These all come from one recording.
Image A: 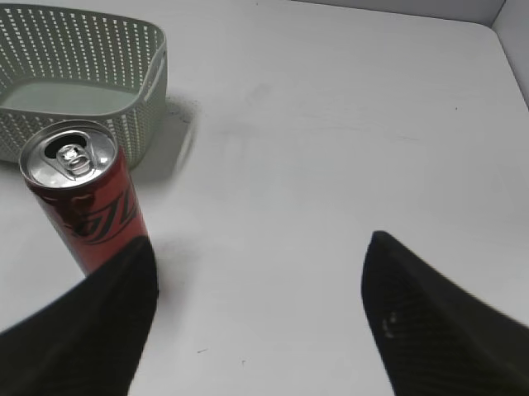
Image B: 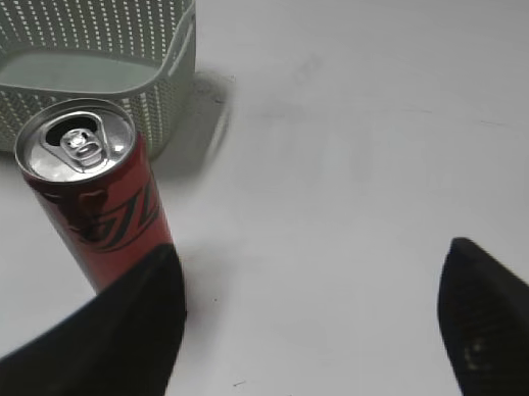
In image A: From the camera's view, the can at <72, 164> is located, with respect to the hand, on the left.
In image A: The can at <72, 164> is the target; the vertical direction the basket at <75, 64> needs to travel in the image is down.
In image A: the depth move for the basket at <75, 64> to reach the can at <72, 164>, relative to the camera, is closer
